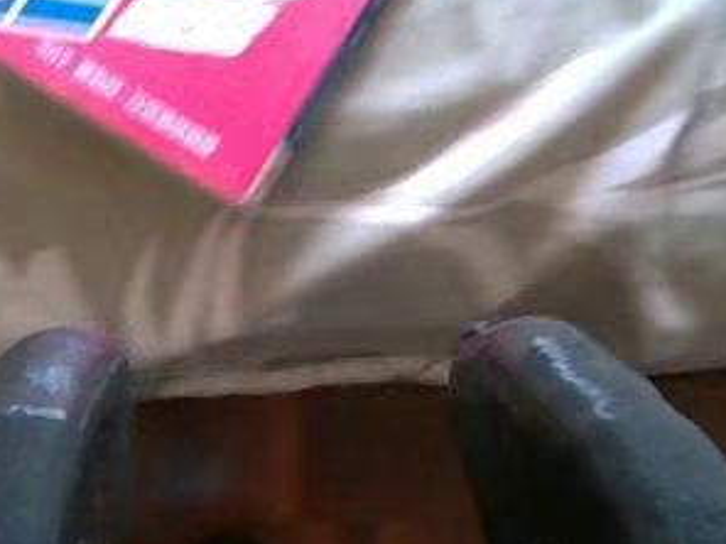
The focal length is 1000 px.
**Guess how far the surface at (565, 358) is from the lens. Reply in plain English.**
The camera is 8.7 cm from the surface at (565, 358).

**Guess how far the surface at (283, 77) is from the lens. Reply in plain English.**
The camera is 23.8 cm from the surface at (283, 77).

**Guess how far the surface at (386, 207) is from the lens. Reply in plain English.**
The camera is 26.3 cm from the surface at (386, 207).

**Guess how far the surface at (604, 393) is from the lens. Reply in plain English.**
The camera is 8.1 cm from the surface at (604, 393).

**Guess how far the surface at (496, 126) is from the lens. Reply in plain English.**
The camera is 26.2 cm from the surface at (496, 126).

**Guess how far the surface at (64, 3) is from the lens. Reply in plain English.**
The camera is 23.1 cm from the surface at (64, 3).

**Quick one: depth of the surface at (13, 265)? Reply in plain English.**
I'd say 26.4 cm.

**Calculate the distance from the surface at (604, 393) to the surface at (565, 358). Reply in plain English.**
Looks like 0.7 cm.

